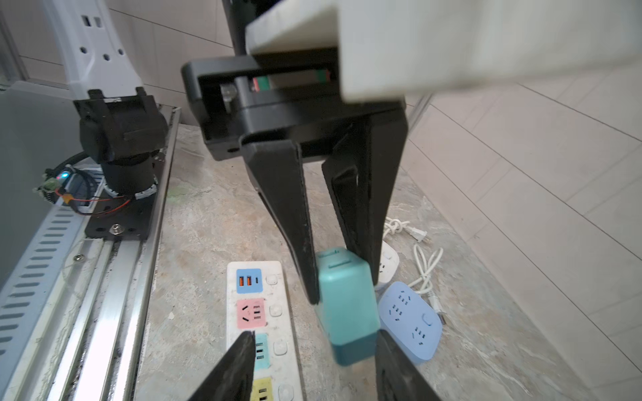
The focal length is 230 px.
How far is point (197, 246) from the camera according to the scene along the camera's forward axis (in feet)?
1.166

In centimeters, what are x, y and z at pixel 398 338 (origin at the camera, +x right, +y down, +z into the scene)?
(12.9, 16.5, 32.5)

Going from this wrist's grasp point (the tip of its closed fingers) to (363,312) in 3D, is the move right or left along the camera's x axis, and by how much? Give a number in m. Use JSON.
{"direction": "right", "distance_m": 0.026}

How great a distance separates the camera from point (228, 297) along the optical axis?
0.288m

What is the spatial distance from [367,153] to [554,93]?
68.8cm

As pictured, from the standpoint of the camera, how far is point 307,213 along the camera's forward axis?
9.2 centimetres

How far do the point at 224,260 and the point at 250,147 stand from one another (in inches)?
12.15

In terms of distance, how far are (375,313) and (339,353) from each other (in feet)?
0.079

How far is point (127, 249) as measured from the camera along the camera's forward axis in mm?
318

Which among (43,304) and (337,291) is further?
(43,304)

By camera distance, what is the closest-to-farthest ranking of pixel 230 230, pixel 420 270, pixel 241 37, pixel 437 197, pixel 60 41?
pixel 241 37 < pixel 60 41 < pixel 230 230 < pixel 420 270 < pixel 437 197

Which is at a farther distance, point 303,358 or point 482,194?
point 482,194

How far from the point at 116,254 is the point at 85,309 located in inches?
3.03

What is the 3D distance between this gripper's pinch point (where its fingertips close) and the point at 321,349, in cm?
24.9

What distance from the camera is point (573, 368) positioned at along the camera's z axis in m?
0.453

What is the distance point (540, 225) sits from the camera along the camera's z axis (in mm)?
507

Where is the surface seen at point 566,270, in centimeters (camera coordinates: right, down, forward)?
(53.6, 10.4, 46.8)

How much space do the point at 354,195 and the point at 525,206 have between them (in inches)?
24.67

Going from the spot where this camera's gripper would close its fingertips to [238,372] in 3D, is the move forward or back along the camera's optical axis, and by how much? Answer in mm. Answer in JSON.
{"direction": "back", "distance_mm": 21}

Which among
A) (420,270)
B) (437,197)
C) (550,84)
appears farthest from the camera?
(437,197)

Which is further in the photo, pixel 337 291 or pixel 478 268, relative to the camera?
pixel 478 268

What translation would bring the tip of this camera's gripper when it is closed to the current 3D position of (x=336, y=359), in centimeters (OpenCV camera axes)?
(1.4, 1.2, 1.1)

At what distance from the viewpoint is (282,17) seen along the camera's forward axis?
6.2 centimetres

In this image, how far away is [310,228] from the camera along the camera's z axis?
9.5 centimetres

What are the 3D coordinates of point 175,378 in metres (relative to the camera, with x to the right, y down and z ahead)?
(-0.145, 0.164, 0.243)

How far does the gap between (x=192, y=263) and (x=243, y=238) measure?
0.089m

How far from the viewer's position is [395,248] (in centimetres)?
50.3
